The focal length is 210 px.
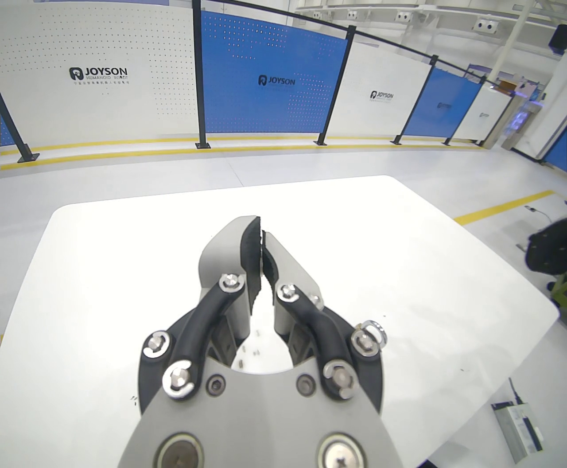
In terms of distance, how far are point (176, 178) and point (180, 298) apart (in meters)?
1.549

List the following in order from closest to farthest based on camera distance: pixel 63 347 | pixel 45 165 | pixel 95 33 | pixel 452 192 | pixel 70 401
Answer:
pixel 70 401, pixel 63 347, pixel 95 33, pixel 45 165, pixel 452 192

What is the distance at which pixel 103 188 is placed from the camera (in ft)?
4.778

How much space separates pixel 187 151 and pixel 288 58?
1267 mm

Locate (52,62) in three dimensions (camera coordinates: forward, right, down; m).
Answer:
(1.296, -1.526, -1.233)

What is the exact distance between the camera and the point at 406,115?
2897 mm

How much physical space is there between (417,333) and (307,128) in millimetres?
2549

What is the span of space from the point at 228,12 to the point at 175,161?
4.009ft

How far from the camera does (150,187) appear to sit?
153.4cm

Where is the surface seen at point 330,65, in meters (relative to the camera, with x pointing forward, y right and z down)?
(2.060, 0.632, -1.727)

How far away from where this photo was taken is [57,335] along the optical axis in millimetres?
256

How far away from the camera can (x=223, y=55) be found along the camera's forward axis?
1.687 metres

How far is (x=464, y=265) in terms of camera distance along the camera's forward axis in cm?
47.0

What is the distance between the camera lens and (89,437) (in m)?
0.191

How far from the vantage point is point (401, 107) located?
277.3 cm

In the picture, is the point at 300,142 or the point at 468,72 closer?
the point at 300,142

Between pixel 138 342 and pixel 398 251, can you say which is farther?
pixel 398 251

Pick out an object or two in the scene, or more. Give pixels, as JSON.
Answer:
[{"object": "metal ring", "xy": [372, 333]}]
